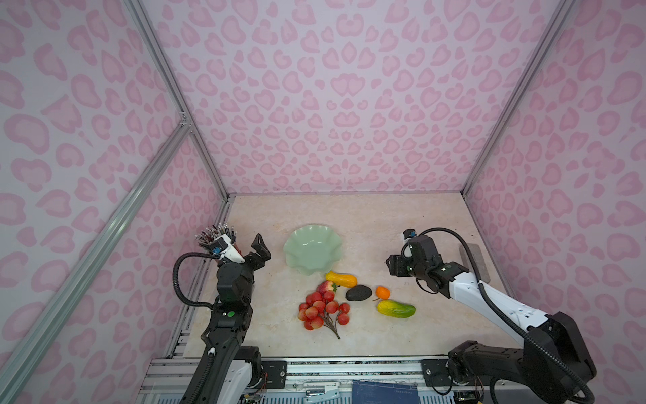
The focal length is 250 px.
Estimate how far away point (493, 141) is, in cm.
102.4
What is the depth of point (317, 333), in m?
0.822
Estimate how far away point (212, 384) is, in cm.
46.0
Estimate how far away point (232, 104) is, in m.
0.932
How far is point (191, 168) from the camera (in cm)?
100.7
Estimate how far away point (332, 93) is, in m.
0.912
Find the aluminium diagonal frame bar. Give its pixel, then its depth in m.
(181, 130), 0.893 m
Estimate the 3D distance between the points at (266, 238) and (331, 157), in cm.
45.4
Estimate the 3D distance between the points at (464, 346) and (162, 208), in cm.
100.8
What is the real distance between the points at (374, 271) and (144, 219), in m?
0.781
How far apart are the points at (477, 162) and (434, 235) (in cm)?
38.9
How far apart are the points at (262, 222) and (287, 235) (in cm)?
15.1
